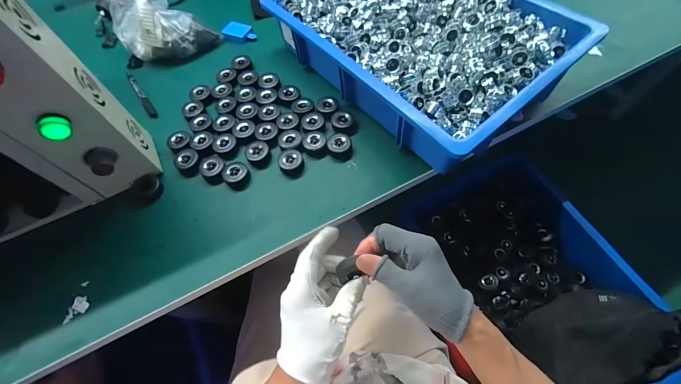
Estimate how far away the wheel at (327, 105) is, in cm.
50.5
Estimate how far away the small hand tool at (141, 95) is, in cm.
55.9
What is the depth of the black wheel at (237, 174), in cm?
45.7
